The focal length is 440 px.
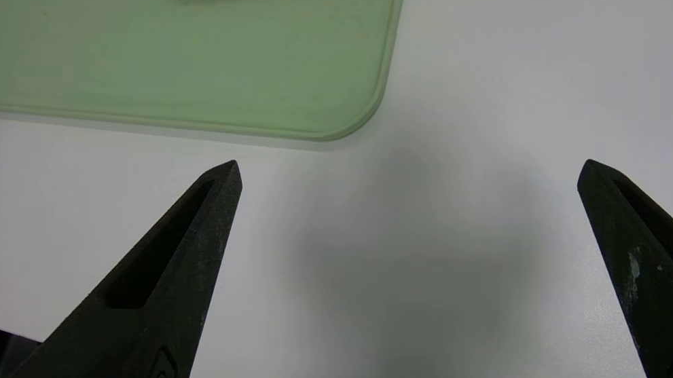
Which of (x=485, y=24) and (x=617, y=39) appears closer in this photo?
(x=617, y=39)

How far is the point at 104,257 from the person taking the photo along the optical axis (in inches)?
11.06

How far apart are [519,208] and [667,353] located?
0.14 m

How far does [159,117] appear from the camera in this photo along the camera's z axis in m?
0.29

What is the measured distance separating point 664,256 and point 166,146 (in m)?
0.27

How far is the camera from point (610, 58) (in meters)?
0.21

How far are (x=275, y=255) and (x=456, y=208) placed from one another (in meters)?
0.10

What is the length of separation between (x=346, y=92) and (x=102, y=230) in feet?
0.58

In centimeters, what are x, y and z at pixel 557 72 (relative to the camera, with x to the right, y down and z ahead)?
(11.2, -5.9, 21.4)

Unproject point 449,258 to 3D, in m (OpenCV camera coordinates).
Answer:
(0.055, 0.033, 0.209)

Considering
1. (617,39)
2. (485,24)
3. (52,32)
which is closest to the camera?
(617,39)

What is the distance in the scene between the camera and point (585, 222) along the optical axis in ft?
0.63

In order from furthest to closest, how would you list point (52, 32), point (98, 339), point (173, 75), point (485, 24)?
point (52, 32) → point (173, 75) → point (485, 24) → point (98, 339)

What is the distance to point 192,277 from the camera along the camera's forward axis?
8.8 cm

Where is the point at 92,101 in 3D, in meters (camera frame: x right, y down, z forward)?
(-0.168, -0.060, 0.317)

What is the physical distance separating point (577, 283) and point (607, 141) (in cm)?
6.9

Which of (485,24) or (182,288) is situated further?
(485,24)

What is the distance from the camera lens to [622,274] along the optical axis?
0.09 metres

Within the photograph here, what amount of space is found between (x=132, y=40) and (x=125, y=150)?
0.08 m

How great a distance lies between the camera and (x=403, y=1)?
256 mm

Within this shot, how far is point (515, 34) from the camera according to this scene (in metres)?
0.23

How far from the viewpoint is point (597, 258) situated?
0.613 feet

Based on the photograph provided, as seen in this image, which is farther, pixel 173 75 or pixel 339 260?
pixel 173 75
